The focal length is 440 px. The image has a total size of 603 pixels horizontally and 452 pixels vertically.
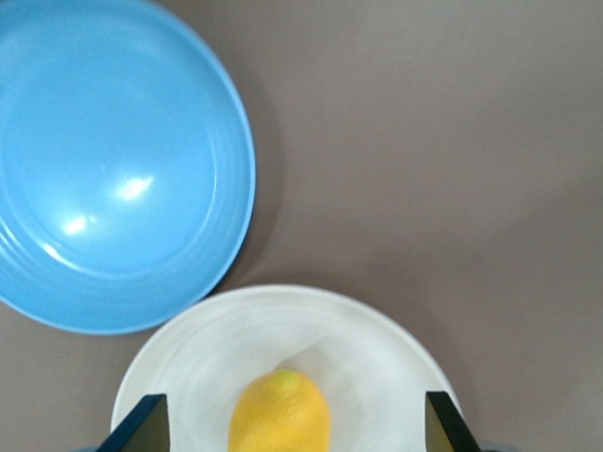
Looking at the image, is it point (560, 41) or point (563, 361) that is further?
point (563, 361)

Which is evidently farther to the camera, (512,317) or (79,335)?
(79,335)

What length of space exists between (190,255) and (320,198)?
0.088 metres

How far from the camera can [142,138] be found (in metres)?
0.271

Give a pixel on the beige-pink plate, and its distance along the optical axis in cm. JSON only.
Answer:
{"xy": [379, 341], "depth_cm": 26.5}

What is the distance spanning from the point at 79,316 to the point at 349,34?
0.781 feet

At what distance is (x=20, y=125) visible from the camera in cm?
27.5

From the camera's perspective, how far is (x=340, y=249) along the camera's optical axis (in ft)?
0.906

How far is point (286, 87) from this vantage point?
10.46 inches

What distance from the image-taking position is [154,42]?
0.254 m

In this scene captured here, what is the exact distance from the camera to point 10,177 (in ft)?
0.917

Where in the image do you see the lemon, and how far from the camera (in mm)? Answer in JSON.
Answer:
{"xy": [280, 436], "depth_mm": 239}

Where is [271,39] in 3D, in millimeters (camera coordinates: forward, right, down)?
(263, -17, -110)

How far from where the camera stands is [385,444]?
28.0cm

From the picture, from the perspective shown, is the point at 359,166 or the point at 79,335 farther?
the point at 79,335

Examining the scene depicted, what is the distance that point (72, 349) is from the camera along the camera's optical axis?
0.306 m

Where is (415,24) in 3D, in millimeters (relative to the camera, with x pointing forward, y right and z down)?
(253, 67, -118)

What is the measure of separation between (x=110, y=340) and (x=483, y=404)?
0.257 m

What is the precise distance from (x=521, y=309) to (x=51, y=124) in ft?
1.035
